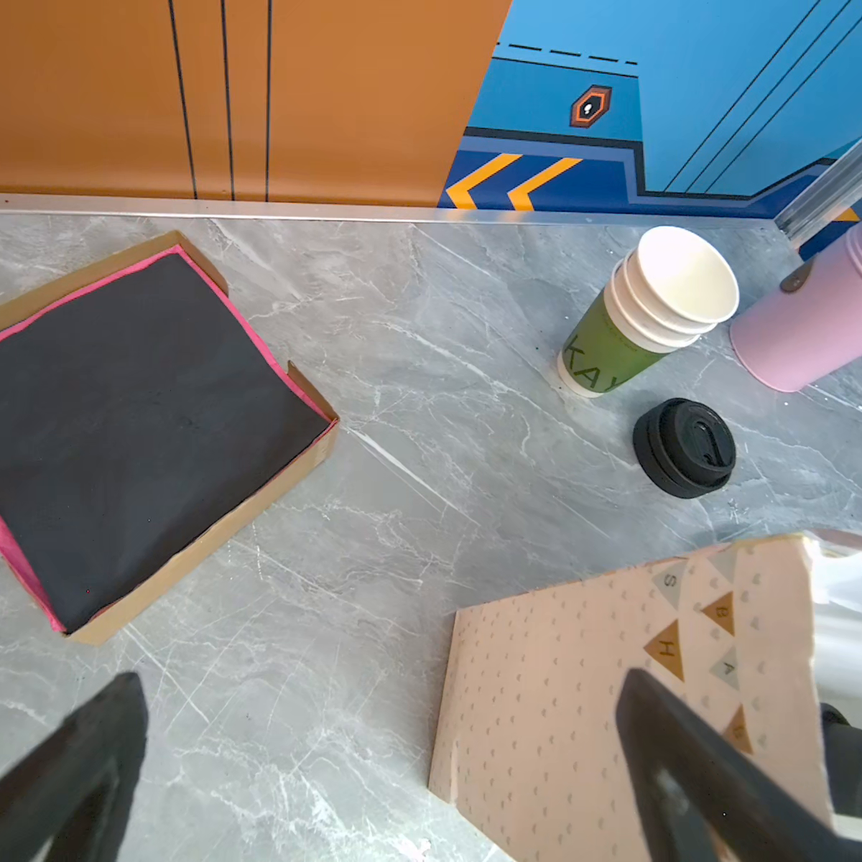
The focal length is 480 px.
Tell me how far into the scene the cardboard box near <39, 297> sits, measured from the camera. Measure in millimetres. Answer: Around 347 mm.
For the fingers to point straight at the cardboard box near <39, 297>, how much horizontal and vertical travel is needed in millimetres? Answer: 248 mm left; 7 mm up.
